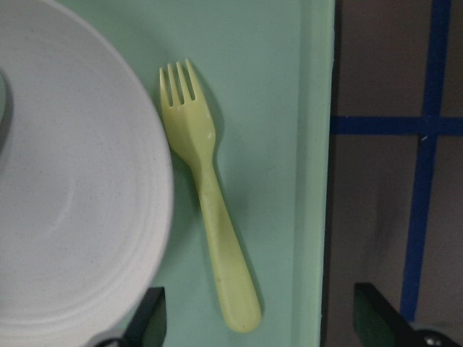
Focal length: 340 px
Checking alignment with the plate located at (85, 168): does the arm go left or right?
Left.
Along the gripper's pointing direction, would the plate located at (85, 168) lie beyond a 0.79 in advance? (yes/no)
Yes.
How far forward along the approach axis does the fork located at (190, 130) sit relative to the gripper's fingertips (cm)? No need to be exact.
3 cm.
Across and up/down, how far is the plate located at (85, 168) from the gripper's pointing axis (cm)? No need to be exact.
Left: 9 cm and up: 6 cm.
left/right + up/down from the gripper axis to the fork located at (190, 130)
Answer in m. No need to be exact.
Left: 0.04 m and up: 0.08 m.
